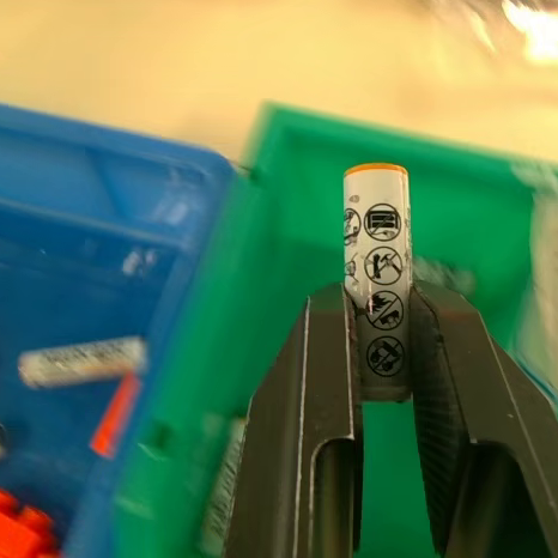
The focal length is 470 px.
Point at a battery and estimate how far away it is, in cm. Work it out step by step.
Position in the image: (376, 241)
Opposite edges: (378, 164), (378, 396)
Apparent size = 396 - 164 = 232 px
Real size: about 4.4 cm
Distance from the camera = focal length * real size / apparent size = 470 * 4.4 / 232 = 8.9 cm
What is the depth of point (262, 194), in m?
0.174
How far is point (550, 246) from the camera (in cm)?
16.2
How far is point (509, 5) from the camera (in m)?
0.311
